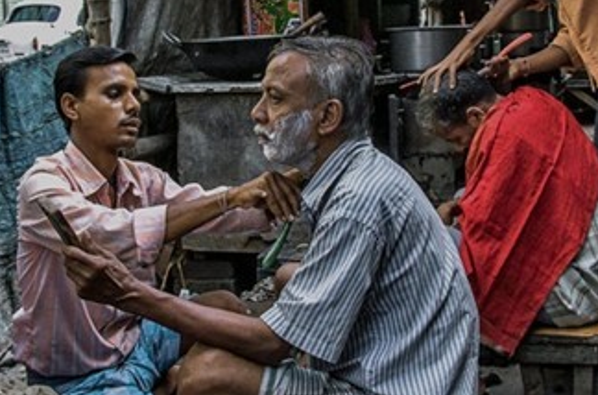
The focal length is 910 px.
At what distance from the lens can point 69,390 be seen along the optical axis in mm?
3120

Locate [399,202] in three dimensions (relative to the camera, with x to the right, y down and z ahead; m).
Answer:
(0.25, 0.01, 2.32)

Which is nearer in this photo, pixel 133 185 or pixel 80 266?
pixel 80 266

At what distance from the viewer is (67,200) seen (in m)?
2.86

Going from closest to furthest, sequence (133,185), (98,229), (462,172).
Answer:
(98,229) → (133,185) → (462,172)

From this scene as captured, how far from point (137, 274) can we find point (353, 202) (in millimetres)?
1097

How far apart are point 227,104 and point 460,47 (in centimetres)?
229

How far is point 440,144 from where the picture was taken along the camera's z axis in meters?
6.30

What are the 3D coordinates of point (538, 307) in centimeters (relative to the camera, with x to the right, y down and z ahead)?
(92, 42, 354)

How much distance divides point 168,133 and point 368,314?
3.71 meters

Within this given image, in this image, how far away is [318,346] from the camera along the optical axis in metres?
2.25

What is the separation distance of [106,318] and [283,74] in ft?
4.20

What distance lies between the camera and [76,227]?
2770 mm

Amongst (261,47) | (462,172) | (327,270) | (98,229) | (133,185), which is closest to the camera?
(327,270)

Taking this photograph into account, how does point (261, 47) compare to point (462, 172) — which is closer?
point (261, 47)

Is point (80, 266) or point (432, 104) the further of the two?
point (432, 104)

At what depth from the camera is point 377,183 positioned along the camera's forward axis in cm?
230

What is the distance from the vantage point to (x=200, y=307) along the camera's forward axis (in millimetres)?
2350

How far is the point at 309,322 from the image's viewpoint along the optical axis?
88.1 inches

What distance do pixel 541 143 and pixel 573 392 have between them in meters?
0.98

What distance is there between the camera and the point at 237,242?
545cm

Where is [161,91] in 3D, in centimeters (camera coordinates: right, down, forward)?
(-86, -66, 563)

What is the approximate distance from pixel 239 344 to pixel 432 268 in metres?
0.54
